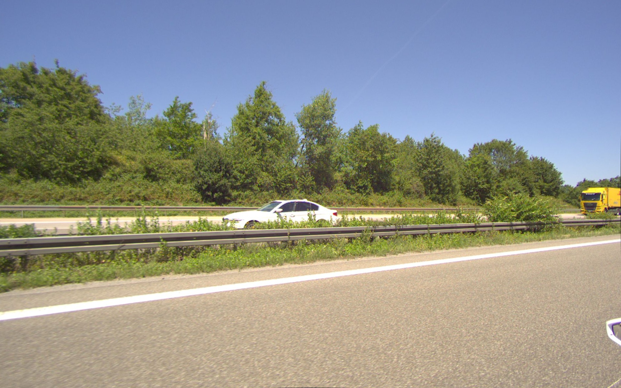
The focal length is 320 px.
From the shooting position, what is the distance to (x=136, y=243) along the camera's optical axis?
6.62m

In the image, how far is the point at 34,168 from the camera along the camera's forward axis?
79.9 ft

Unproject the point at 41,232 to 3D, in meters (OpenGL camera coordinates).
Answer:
(-5.34, -0.68, -6.27)

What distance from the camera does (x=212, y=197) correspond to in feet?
96.4

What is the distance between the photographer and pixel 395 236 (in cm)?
994

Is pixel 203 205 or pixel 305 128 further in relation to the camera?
pixel 305 128

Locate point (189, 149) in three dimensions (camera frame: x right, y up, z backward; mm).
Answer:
(-12630, 4627, -32542)

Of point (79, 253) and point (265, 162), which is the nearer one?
point (79, 253)

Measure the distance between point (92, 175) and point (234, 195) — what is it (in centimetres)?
1157

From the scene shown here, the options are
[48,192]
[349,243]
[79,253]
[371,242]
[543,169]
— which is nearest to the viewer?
[79,253]

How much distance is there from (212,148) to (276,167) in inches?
266

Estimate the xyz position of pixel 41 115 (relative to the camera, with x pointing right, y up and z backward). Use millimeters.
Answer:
(-22105, 6325, -25934)

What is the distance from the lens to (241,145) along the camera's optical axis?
3166 cm

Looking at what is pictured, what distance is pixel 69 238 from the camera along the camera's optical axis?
6.01 metres

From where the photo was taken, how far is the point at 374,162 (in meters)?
46.4

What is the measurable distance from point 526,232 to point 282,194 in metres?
23.3

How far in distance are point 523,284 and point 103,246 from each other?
7.98m

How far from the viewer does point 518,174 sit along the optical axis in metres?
57.8

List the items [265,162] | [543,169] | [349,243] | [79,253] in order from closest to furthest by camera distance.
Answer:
1. [79,253]
2. [349,243]
3. [265,162]
4. [543,169]

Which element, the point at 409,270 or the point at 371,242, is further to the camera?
the point at 371,242

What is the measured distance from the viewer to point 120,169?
90.2 ft

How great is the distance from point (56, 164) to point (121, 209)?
565 centimetres

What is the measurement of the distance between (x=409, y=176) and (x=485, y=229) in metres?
33.4
